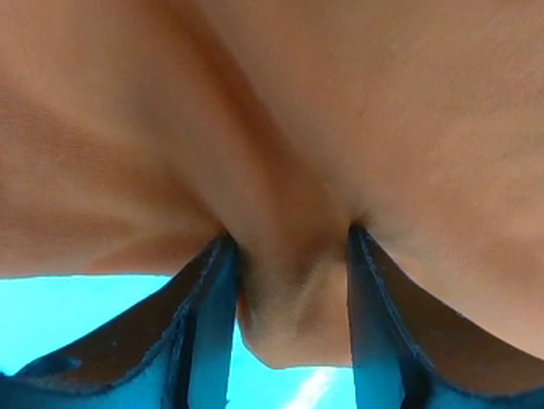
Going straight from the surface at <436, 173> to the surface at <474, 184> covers 1.1 cm.
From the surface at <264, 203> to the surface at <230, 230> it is 1.1 cm.
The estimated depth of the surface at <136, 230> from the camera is 14.4 cm.
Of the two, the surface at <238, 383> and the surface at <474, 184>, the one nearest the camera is the surface at <474, 184>.
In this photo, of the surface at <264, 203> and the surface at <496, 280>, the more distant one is the surface at <496, 280>.
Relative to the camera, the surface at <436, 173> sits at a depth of 14.1 cm.
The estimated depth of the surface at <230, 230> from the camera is 14.4 cm.
